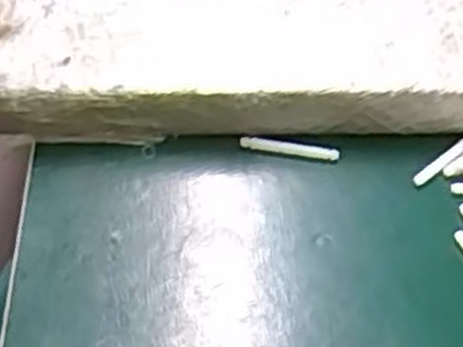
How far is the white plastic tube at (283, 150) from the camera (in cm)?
50.7
